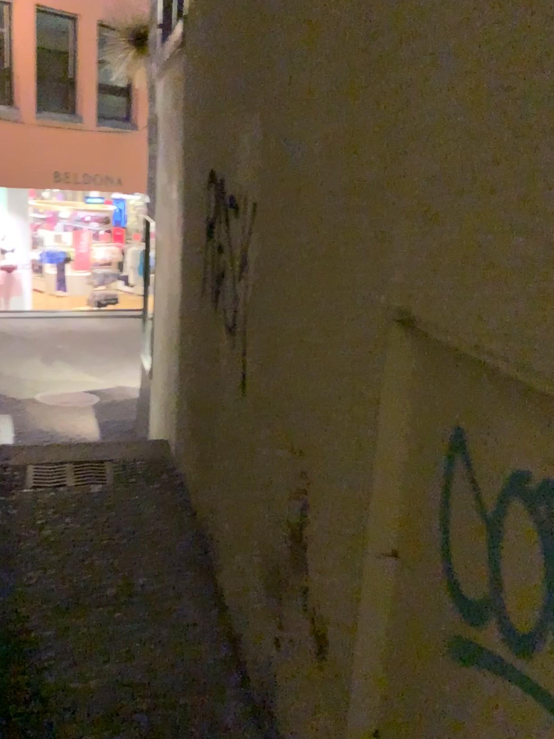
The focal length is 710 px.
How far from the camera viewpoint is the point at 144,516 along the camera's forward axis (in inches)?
150

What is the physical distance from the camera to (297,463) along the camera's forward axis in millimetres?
1947

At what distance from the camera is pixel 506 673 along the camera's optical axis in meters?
1.11

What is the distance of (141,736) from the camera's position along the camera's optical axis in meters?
2.27

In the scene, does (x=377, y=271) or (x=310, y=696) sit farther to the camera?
(x=310, y=696)

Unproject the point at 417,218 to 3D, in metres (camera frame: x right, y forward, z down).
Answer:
(0.24, 1.21, -0.26)

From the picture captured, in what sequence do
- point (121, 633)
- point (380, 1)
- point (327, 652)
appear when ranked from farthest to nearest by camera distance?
point (121, 633), point (327, 652), point (380, 1)

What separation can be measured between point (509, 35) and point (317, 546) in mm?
1184

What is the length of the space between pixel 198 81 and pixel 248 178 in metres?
1.26

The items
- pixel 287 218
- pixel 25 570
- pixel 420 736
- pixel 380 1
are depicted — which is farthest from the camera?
pixel 25 570

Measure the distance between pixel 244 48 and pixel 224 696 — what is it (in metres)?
2.24

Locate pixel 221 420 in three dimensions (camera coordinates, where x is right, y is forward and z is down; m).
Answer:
(-0.23, 2.95, 0.21)

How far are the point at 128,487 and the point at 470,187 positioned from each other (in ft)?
11.5

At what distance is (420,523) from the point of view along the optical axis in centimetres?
138

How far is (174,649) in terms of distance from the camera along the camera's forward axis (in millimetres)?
2710

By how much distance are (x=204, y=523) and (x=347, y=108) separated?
8.31ft

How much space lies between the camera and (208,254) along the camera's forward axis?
3.21 meters

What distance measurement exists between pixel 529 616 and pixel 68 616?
231cm

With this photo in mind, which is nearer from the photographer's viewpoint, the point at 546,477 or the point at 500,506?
the point at 546,477

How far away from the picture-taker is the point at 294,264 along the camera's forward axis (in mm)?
1892

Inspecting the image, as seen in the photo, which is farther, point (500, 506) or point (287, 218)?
point (287, 218)

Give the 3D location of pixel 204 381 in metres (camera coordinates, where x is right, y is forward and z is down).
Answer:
(-0.34, 3.36, 0.05)

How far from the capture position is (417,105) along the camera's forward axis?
1.18 m
